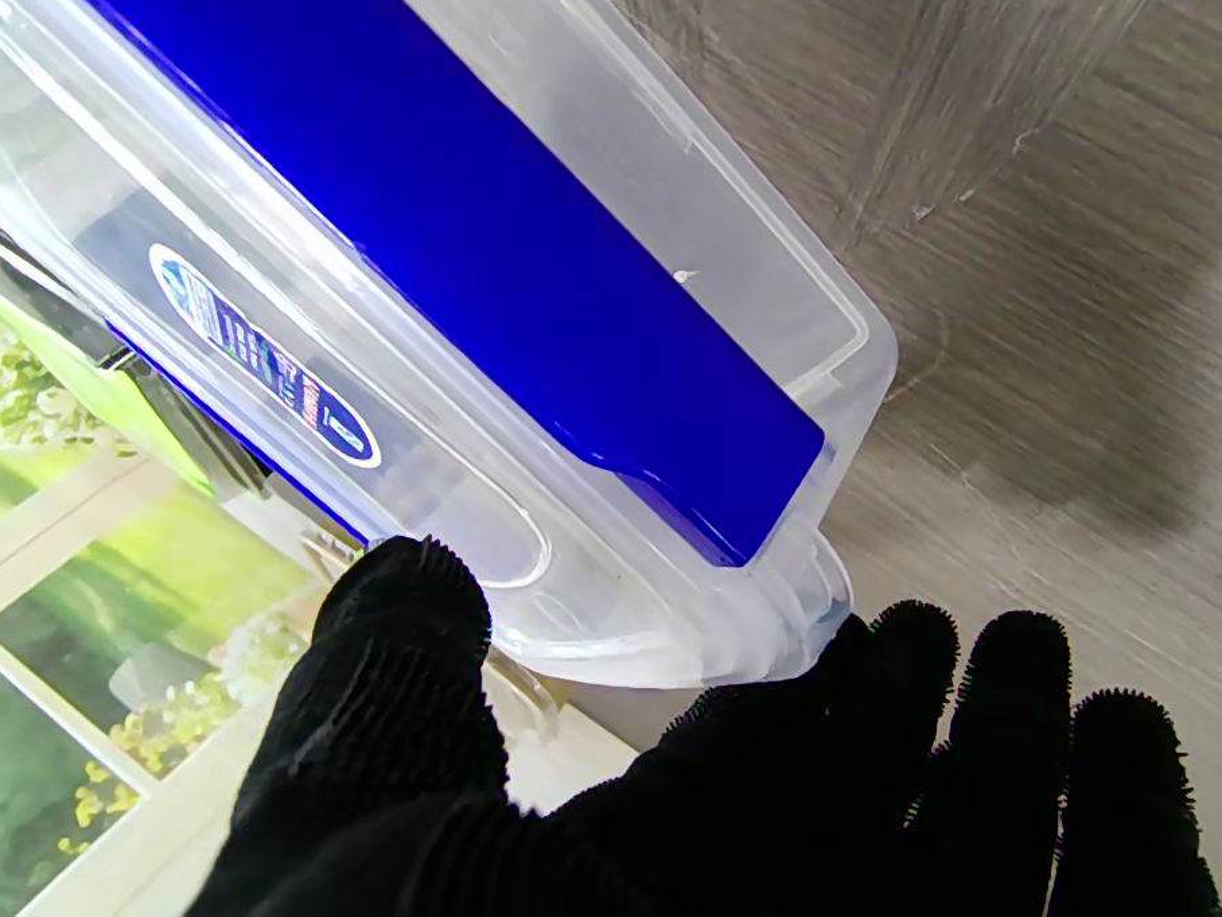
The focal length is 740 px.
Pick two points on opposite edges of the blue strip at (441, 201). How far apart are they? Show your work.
Physical size ~ 2.4 cm
Edge pixels: (378, 269), (518, 120)
Size in the image = sqrt((518 - 378)**2 + (269 - 120)**2) = 204 px
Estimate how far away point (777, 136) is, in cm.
13.4
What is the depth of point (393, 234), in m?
0.081
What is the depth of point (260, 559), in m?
0.606
